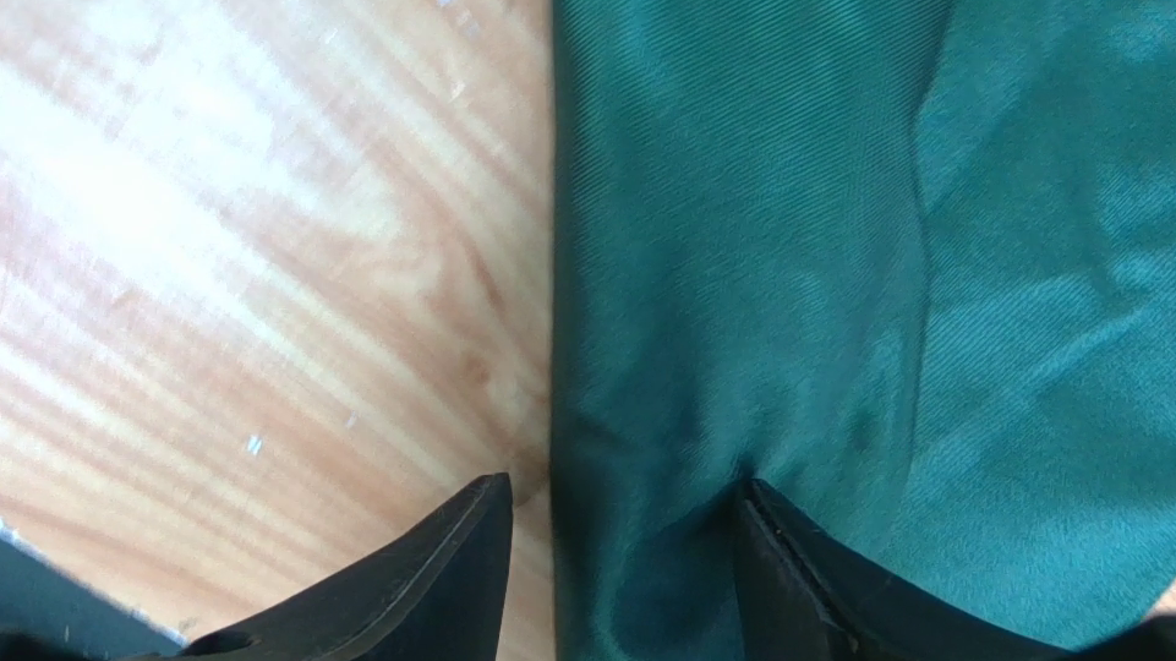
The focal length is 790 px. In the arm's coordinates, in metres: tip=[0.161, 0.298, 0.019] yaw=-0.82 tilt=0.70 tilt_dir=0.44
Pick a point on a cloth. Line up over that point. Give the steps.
Cloth: pixel (988, 209)
Spot straight below the gripper: (618, 498)
Gap right in the picture: about 0.082 m
Gap up in the picture: about 0.052 m
Picture right, in the arm's axes = (cos(yaw), sin(yaw)) = (cos(-0.82), sin(-0.82)) = (0.682, -0.731)
Picture up, in the arm's axes = (-sin(yaw), cos(yaw)) = (0.731, 0.682)
Move = gap right * picture right + gap up * picture up = 0.082 * (0.682, -0.731) + 0.052 * (0.731, 0.682) = (0.094, -0.024) m
New position = tip + move = (0.161, 0.298) + (0.094, -0.024) = (0.255, 0.274) m
Distance to move = sqrt(0.094^2 + (-0.024)^2) = 0.097 m
Lined up already (within 0.02 m)? 0.097 >= 0.02, so no
